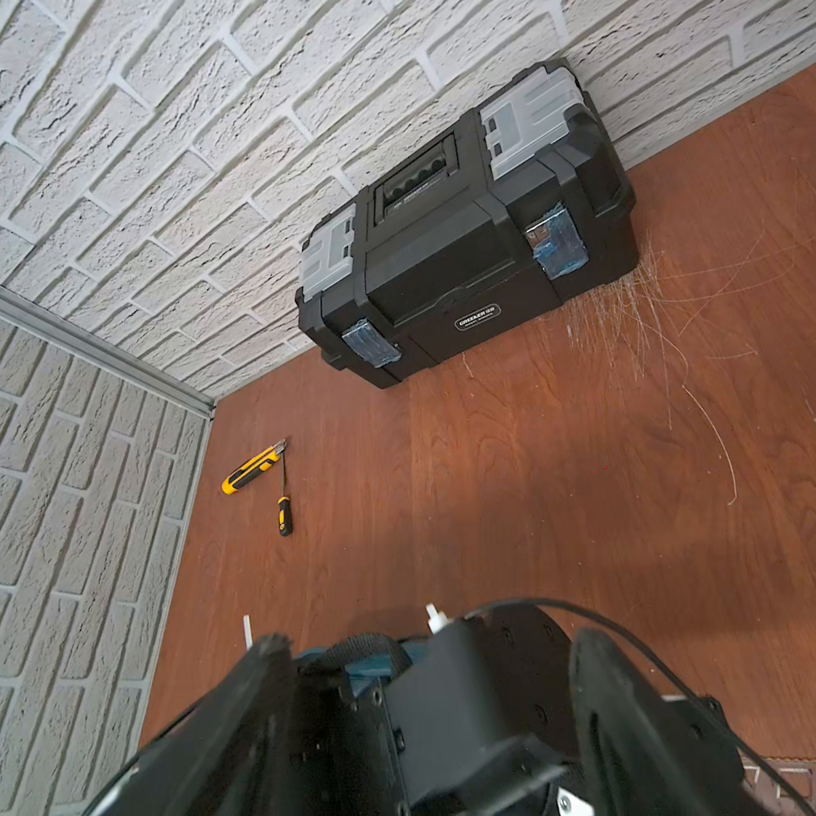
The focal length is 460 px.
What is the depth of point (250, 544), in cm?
72.0
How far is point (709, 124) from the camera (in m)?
0.576
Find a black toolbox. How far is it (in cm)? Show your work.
Location: (466, 234)
Edges: (296, 305), (616, 152)
Size in the image = sqrt((616 - 296)^2 + (305 - 152)^2) = 355 px
Actual size ≈ 39.0 cm
Depth = focal length * actual size / size in the image = 460 * 39.0 / 355 = 50.5 cm
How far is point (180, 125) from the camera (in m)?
0.578
